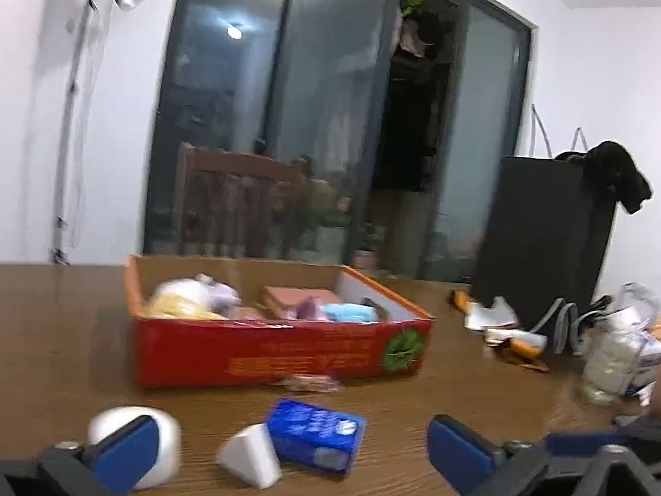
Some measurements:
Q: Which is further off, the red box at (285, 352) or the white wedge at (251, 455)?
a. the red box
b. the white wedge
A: a. the red box
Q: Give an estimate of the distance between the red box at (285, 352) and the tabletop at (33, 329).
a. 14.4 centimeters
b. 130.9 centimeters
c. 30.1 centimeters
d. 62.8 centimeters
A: c. 30.1 centimeters
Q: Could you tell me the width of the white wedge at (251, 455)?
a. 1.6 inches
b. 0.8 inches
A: a. 1.6 inches
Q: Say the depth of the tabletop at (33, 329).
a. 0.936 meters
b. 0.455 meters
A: b. 0.455 meters
